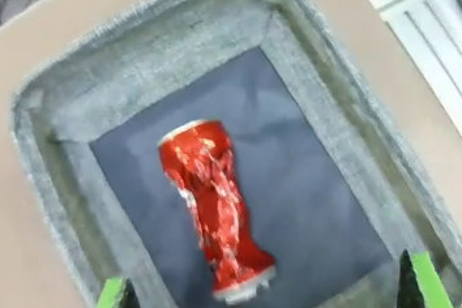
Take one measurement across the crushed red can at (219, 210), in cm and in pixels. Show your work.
True size ≈ 12.5 cm
Edges: (185, 124), (252, 295)
Size in the image = √((252 − 185)² + (295 − 124)²) = 184 px
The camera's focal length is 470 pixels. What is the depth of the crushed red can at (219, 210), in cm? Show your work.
Depth = focal length × true size / size in the image = 470 × 12.5 / 184 = 31.9 cm
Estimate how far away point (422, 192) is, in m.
0.282
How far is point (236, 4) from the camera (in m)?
0.361
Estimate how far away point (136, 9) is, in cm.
30.5
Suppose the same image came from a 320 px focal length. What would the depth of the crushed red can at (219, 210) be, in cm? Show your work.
Depth = focal length × true size / size in the image = 320 × 12.5 / 184 = 21.7 cm
